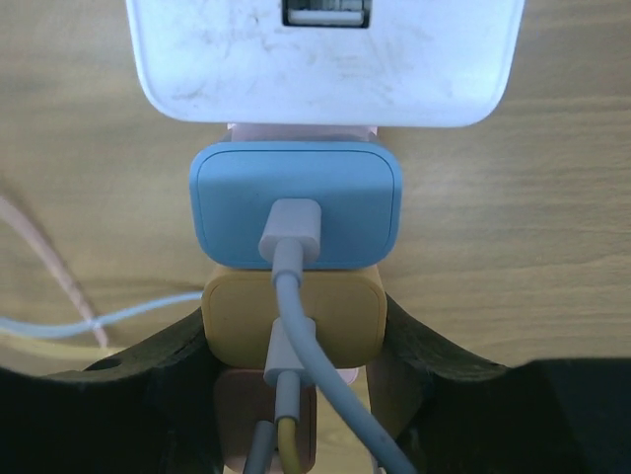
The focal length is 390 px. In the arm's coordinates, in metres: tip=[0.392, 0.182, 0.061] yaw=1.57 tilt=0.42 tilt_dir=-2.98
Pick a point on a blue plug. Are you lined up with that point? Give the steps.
Blue plug: at (297, 211)
Where the gripper would land: (303, 290)
Gap right in the image ≈ 0.005 m
Gap up in the image ≈ 0.052 m
Image right, in the arm's axes = (cos(yaw), sin(yaw)) = (cos(1.57), sin(1.57)) = (0.001, 1.000)
Image up, in the arm's axes = (-sin(yaw), cos(yaw)) = (-1.000, 0.001)
Move = gap right × image right + gap up × image up = 0.005 × (0.001, 1.000) + 0.052 × (-1.000, 0.001) = (-0.052, 0.005) m
Target = tip + move = (0.392, 0.182) + (-0.052, 0.005) = (0.340, 0.187) m
Distance to move = √((-0.052)² + 0.005²) = 0.052 m
Lined up (within 0.02 m)? 0.052 ≥ 0.02, so no
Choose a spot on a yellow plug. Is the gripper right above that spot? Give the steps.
Yellow plug: at (238, 331)
Where the gripper would land: (303, 290)
Gap right in the image ≈ -0.011 m
Gap up in the image ≈ 0.021 m, after correcting for the viewing angle (in raw pixels, the point is below the landing spot)
Image right, in the arm's axes = (cos(yaw), sin(yaw)) = (cos(1.57), sin(1.57)) = (0.001, 1.000)
Image up, in the arm's axes = (-sin(yaw), cos(yaw)) = (-1.000, 0.001)
Move = gap right × image right + gap up × image up = -0.011 × (0.001, 1.000) + 0.021 × (-1.000, 0.001) = (-0.021, -0.011) m
Target = tip + move = (0.392, 0.182) + (-0.021, -0.011) = (0.371, 0.171) m
Distance to move = √((-0.021)² + (-0.011)²) = 0.024 m
Lined up (within 0.02 m)? 0.024 ≥ 0.02, so no
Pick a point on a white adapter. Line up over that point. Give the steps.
White adapter: at (325, 59)
Where the gripper would land: (303, 290)
Gap right in the image ≈ 0.011 m
Gap up in the image ≈ 0.081 m
Image right, in the arm's axes = (cos(yaw), sin(yaw)) = (cos(1.57), sin(1.57)) = (0.001, 1.000)
Image up, in the arm's axes = (-sin(yaw), cos(yaw)) = (-1.000, 0.001)
Move = gap right × image right + gap up × image up = 0.011 × (0.001, 1.000) + 0.081 × (-1.000, 0.001) = (-0.081, 0.011) m
Target = tip + move = (0.392, 0.182) + (-0.081, 0.011) = (0.311, 0.193) m
Distance to move = √((-0.081)² + 0.011²) = 0.082 m
Already lined up (within 0.02 m)? 0.082 ≥ 0.02, so no
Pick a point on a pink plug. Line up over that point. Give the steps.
Pink plug: at (238, 416)
Where the gripper would land: (303, 290)
Gap right in the image ≈ -0.012 m
Gap up in the image ≈ -0.004 m
Image right, in the arm's axes = (cos(yaw), sin(yaw)) = (cos(1.57), sin(1.57)) = (0.001, 1.000)
Image up, in the arm's axes = (-sin(yaw), cos(yaw)) = (-1.000, 0.001)
Move = gap right × image right + gap up × image up = -0.012 × (0.001, 1.000) + (-0.004) × (-1.000, 0.001) = (0.004, -0.012) m
Target = tip + move = (0.392, 0.182) + (0.004, -0.012) = (0.396, 0.170) m
Distance to move = √(0.004² + (-0.012)²) = 0.013 m
Already lined up (within 0.02 m)? 0.013 < 0.02, so yes
